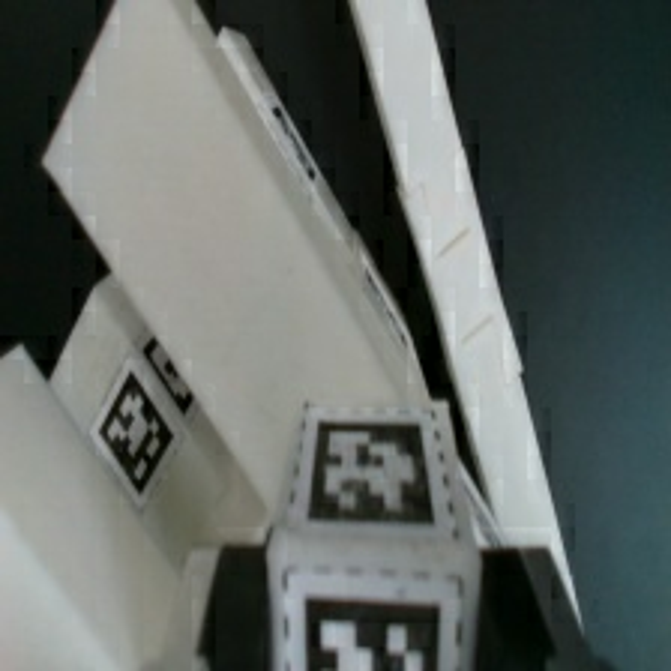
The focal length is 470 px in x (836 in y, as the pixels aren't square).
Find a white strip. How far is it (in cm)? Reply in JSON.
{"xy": [450, 211], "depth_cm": 16.0}
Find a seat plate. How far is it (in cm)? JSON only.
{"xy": [196, 181], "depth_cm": 9.4}
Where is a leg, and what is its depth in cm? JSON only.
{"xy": [366, 480], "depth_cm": 7.5}
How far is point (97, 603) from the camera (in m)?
0.114
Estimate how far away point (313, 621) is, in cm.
6.8
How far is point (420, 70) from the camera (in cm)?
15.4
